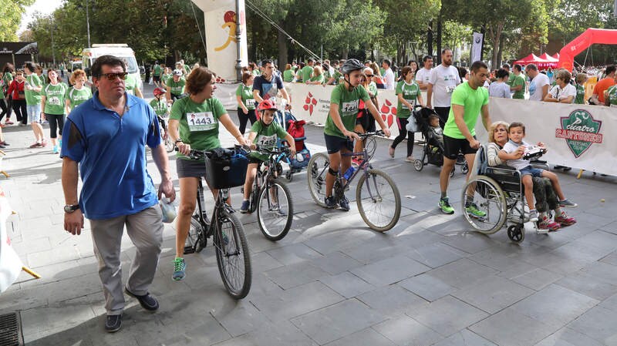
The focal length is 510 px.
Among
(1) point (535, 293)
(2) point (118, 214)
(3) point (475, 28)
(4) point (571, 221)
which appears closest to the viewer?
(2) point (118, 214)

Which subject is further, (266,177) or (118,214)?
(266,177)

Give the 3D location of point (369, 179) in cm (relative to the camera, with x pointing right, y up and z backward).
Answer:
(69, -8, -574)

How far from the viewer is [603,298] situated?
407 cm

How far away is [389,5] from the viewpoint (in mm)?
43812

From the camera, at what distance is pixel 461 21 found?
39.8 meters

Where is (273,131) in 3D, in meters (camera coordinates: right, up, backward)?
(-0.43, 0.51, -6.33)

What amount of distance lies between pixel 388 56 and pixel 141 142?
76.0m

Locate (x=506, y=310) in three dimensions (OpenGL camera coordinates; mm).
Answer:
(1494, -1043, -3875)

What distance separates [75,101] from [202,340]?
24.1 feet

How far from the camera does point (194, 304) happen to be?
407 cm

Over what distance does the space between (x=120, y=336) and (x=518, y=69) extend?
1137cm

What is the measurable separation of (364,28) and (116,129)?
31520 mm

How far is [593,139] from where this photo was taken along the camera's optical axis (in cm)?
832

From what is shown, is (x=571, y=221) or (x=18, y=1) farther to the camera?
(x=18, y=1)

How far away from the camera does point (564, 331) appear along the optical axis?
357cm

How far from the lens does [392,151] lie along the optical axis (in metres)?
10.0

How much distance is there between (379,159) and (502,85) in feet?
9.87

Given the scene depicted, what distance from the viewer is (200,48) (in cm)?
3903

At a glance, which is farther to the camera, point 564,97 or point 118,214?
point 564,97

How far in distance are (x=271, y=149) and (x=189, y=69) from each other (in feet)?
64.0

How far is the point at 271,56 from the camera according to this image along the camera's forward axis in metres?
41.9

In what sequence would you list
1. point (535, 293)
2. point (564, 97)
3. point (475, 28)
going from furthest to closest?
1. point (475, 28)
2. point (564, 97)
3. point (535, 293)
